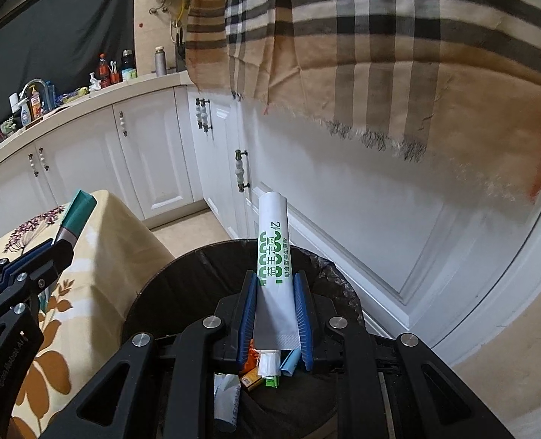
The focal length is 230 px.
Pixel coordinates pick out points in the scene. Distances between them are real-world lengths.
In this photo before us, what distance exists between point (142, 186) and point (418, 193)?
3.791ft

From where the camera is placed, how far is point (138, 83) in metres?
0.748

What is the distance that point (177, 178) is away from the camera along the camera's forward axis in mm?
1126

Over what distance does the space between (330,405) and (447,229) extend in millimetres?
210

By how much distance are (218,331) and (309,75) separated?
10.07 inches

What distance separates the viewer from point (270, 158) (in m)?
0.472

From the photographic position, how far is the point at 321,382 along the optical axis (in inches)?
7.92

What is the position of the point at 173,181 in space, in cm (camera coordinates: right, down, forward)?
(-50.0, -19.8, 112.2)

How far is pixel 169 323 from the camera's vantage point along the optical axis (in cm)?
27.7

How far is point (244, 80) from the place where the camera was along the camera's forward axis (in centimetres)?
33.3

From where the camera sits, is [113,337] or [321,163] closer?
[113,337]

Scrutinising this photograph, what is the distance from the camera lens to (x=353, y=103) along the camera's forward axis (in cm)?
19.3

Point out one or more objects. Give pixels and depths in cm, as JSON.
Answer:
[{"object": "black-lined trash bin", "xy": [162, 280], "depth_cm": 28.3}]

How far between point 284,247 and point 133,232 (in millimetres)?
348

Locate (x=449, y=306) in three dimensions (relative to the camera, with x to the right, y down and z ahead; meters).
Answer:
(0.219, 0.108, 0.209)

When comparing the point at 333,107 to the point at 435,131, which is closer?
the point at 435,131

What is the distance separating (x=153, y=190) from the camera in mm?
1081

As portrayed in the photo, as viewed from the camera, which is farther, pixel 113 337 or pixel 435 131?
pixel 113 337
